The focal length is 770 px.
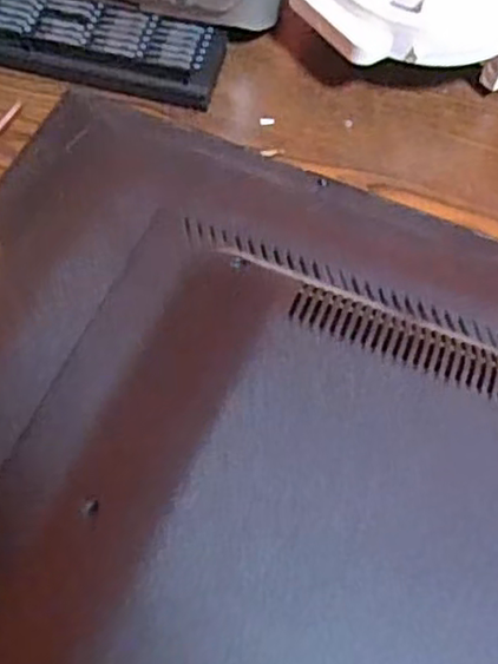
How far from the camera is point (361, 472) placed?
0.934 feet

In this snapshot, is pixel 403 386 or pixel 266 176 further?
pixel 266 176

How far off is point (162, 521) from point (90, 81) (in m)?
0.29

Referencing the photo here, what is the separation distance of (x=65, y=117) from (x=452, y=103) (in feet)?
0.79

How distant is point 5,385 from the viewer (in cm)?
32.5

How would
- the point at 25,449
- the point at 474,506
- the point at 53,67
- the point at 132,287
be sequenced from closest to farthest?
the point at 474,506 → the point at 25,449 → the point at 132,287 → the point at 53,67

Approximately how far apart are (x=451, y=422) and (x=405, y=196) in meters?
0.20

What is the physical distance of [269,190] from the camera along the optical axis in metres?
0.40

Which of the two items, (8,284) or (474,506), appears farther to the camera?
(8,284)

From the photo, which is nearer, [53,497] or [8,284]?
[53,497]

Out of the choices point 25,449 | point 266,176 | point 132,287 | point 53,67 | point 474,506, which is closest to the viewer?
point 474,506

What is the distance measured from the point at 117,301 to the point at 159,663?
0.16 meters

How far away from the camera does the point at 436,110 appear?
19.82 inches

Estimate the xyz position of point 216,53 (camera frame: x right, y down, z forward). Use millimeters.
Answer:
(-20, -167, 488)

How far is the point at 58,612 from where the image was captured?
26.4 centimetres

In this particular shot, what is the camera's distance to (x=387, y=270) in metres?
0.37

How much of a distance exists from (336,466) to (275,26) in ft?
1.10

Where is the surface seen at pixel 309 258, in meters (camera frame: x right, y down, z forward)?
(0.028, -0.033, 0.364)

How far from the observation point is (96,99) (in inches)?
17.98

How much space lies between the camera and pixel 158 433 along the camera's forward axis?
0.970 feet

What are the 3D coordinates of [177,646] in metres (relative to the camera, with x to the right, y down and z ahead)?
(-0.024, 0.106, 0.251)

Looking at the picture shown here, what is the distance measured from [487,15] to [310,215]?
0.18 metres

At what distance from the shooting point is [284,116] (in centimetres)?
48.7
